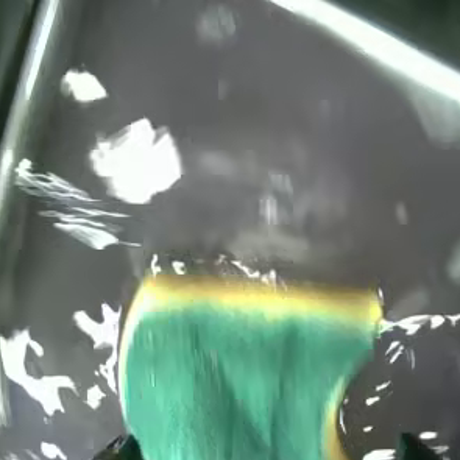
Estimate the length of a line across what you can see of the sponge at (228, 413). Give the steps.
Real span ≈ 5.9 cm
Endpoints: (122, 408), (337, 419)
Span in pixels = √((337 - 122)² + (419 - 408)²) = 215 px
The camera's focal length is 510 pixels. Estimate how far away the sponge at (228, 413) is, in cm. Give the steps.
Distance from the camera = focal length × real span / span in pixels = 510 × 5.9 / 215 = 14.0 cm
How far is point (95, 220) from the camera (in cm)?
13.9
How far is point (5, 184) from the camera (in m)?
0.135
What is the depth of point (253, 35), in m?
0.126
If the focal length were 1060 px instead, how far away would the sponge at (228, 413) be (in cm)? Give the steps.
Distance from the camera = focal length × real span / span in pixels = 1060 × 5.9 / 215 = 29.1 cm
